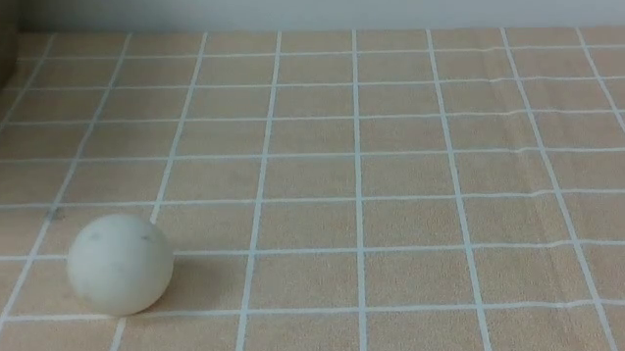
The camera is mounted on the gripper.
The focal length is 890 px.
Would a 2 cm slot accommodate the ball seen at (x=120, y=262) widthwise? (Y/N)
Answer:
N
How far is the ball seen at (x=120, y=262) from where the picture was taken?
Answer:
33.6 cm from the camera.
